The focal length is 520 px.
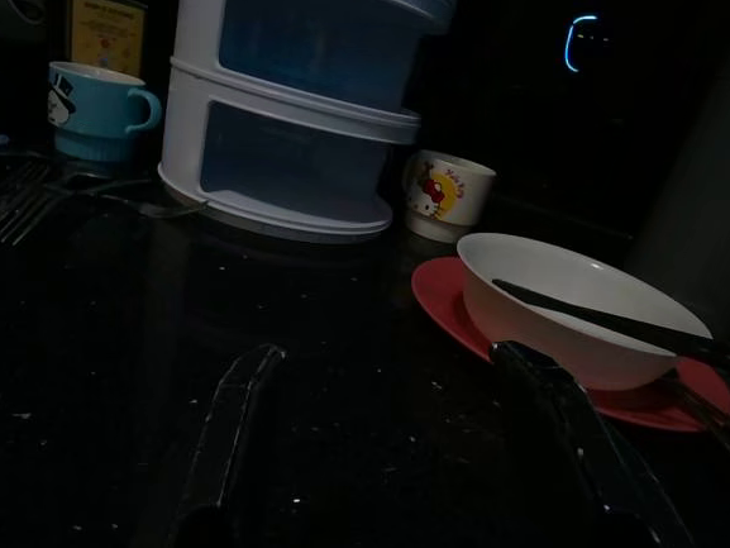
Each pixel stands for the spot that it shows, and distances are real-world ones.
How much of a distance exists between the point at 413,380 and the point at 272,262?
155 millimetres

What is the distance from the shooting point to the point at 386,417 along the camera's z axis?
9.85 inches

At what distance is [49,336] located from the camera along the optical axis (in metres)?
0.24

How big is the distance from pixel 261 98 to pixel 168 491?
1.231 ft

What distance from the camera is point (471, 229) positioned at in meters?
0.57

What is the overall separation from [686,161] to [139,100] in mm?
508

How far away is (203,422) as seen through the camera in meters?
0.08

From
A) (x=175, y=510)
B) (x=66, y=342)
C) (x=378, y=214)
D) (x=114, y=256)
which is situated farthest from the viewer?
(x=378, y=214)

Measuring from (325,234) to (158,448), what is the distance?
27.9cm

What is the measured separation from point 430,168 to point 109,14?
35.5 cm

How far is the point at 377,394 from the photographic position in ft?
0.87

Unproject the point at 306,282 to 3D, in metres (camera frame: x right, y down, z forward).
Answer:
(-0.041, 0.007, 0.369)

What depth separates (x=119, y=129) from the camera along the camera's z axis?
48.5 centimetres

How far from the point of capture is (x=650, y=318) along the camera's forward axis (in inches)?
14.17

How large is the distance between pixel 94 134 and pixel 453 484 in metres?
0.44

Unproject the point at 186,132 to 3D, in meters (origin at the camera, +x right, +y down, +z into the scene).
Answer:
(-0.148, -0.117, 0.428)

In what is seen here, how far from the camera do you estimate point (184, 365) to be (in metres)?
0.25

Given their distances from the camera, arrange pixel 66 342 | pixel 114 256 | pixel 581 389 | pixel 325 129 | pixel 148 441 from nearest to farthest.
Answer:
pixel 581 389
pixel 148 441
pixel 66 342
pixel 114 256
pixel 325 129

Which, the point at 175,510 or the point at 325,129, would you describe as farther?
the point at 325,129

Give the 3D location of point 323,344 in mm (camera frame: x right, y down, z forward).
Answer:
(-24, 41, 296)

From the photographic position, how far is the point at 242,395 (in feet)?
0.28

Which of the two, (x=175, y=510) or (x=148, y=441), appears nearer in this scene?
(x=175, y=510)

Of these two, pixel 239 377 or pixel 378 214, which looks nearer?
pixel 239 377
